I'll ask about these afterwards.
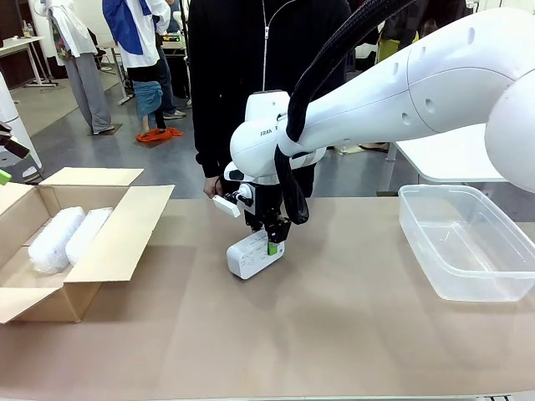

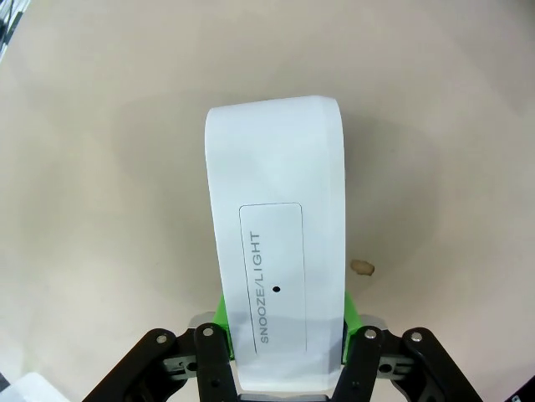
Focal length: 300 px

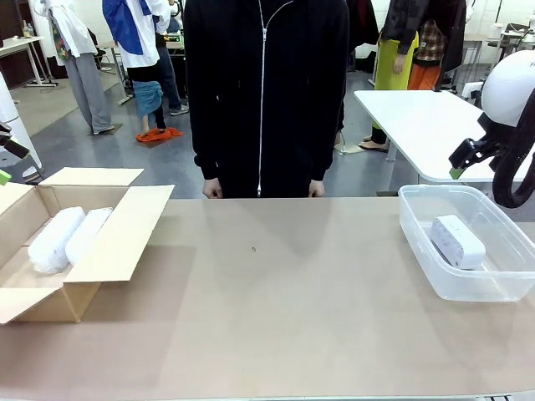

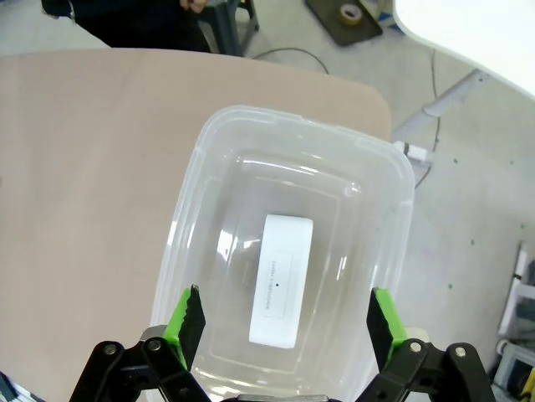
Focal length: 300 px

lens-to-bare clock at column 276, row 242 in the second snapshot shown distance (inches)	3.9
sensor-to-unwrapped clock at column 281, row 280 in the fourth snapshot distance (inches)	11.0
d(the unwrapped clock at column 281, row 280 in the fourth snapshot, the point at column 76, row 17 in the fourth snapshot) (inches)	23.2
